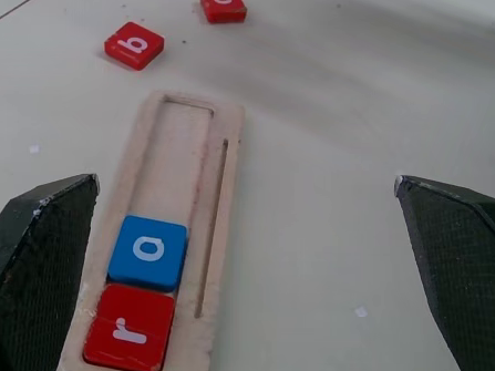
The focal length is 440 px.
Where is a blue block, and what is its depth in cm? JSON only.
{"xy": [150, 246], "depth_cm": 19.4}
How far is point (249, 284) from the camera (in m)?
0.192
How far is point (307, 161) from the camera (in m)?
0.245
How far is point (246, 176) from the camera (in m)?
0.233
